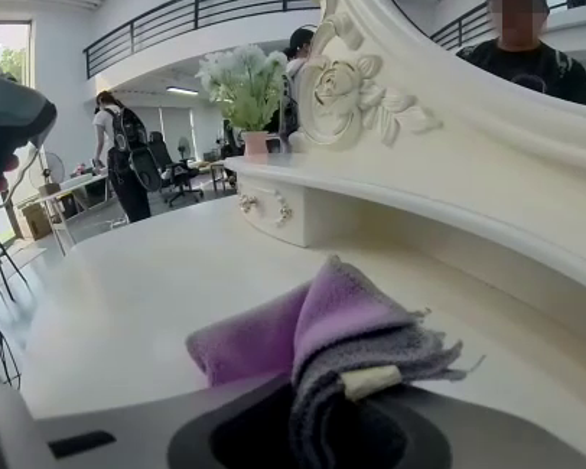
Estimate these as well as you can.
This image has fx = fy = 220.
Operator: In this photo, does the small white tag at (371,384) lie less than 2.7 cm from the point the shot was taken from? Yes or no?
Robot: No
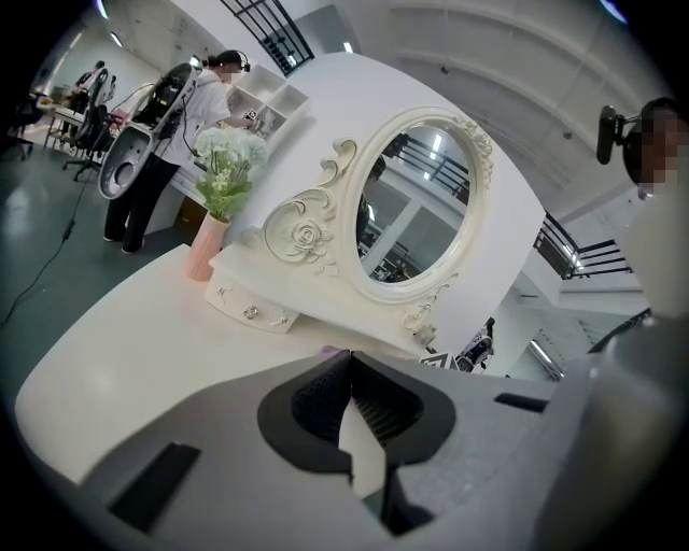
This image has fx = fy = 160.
Operator: In this photo, does the spot at pixel (383,182) lie less than 140 cm from the point the shot was taken from? Yes or no?
Robot: No
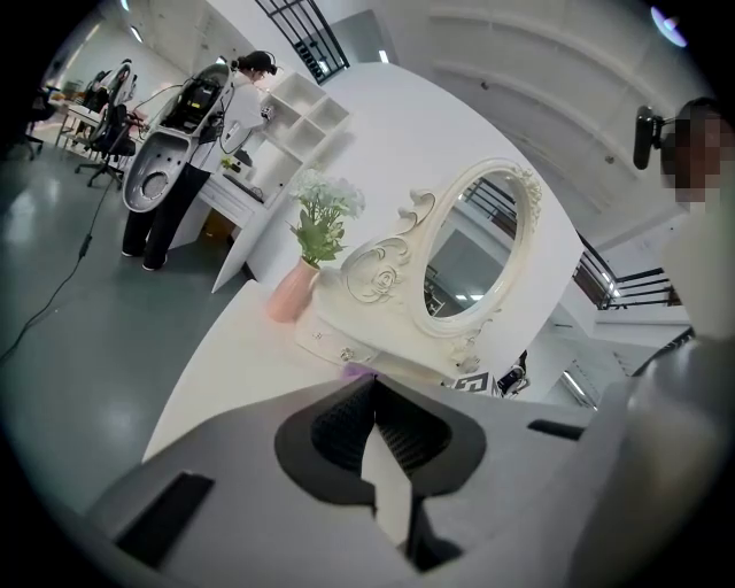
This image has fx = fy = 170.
Operator: In this photo, does the spot at pixel (237,264) lie less than 100 cm from the point the shot was taken from? Yes or no?
Robot: No
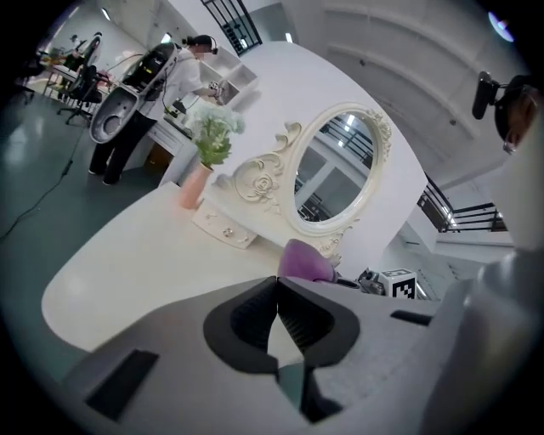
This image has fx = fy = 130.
Operator: In this photo, does the cloth at (305,262) lie less than 40 cm from the point the shot was taken from? Yes or no?
Robot: Yes
